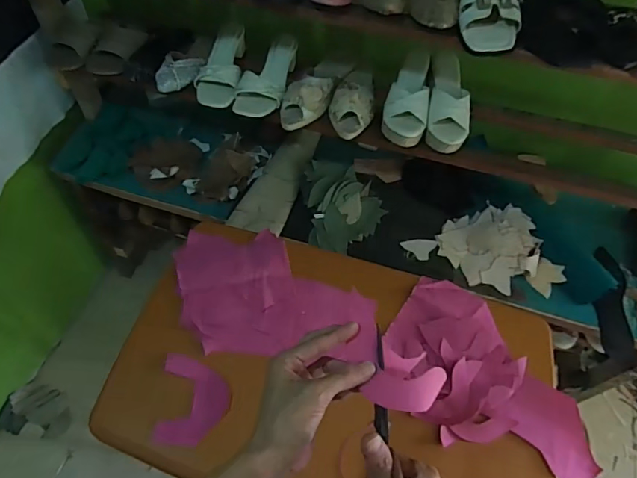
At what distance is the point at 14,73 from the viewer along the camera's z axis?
984mm

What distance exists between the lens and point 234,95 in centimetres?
92.5

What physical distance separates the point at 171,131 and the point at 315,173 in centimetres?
41.9

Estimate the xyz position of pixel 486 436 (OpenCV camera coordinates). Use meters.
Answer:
(0.269, 0.320, 0.758)

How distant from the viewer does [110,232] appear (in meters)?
1.41

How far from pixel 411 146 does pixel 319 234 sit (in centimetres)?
28.5

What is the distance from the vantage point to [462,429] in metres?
0.76

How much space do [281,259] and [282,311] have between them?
116mm

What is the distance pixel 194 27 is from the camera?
1028mm

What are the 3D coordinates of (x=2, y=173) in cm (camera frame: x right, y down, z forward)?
(-79.4, -16.5, 107.7)

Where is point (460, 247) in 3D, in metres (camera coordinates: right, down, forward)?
(0.316, 0.020, 1.059)

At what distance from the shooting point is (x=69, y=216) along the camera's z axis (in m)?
1.31

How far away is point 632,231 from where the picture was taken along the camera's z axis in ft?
3.69

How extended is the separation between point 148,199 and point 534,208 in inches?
39.23

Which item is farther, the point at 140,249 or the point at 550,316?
the point at 140,249

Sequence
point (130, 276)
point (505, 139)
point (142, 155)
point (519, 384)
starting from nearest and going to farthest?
point (519, 384)
point (142, 155)
point (505, 139)
point (130, 276)

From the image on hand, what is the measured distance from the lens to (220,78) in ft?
3.06

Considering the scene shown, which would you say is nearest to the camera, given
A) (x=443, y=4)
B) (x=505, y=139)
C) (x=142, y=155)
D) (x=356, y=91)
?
(x=443, y=4)

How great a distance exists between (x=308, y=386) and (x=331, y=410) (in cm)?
35.0

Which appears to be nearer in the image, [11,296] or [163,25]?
[163,25]

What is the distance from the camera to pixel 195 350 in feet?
2.56

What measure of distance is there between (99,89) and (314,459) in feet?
3.46

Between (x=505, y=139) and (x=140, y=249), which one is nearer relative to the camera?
(x=505, y=139)
